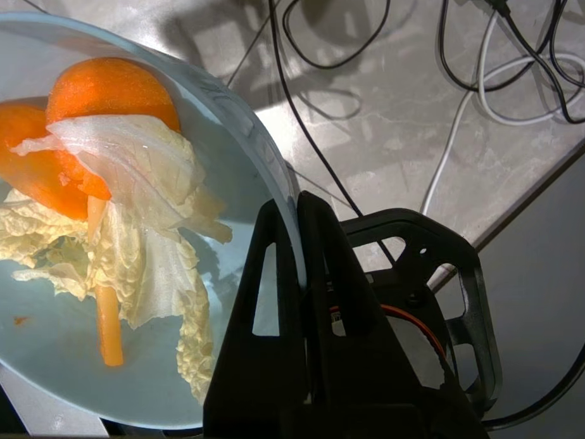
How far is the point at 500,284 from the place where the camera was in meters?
0.70

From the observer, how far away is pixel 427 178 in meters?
0.73

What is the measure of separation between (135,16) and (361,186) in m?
0.45

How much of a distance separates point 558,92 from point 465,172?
7.06 inches

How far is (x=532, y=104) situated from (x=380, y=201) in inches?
11.12

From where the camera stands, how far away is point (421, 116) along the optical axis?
681 millimetres

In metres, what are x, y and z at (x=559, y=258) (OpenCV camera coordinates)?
(0.398, 0.059, 0.637)

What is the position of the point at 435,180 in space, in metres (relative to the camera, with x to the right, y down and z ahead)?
(0.250, -0.069, 0.737)

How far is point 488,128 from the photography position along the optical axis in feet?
2.30

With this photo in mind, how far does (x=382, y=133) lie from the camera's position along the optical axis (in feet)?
2.27

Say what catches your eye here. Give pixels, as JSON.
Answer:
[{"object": "dish", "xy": [0, 322]}]

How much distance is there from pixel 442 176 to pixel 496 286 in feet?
0.68

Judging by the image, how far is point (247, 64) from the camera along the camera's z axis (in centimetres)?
62.0

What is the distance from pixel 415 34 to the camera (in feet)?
2.04

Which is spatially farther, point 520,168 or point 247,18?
point 520,168

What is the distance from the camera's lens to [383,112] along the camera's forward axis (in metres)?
0.67
